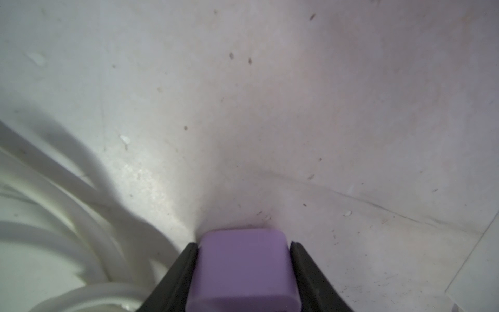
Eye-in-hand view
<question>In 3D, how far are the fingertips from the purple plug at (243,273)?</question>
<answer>1.9 cm</answer>
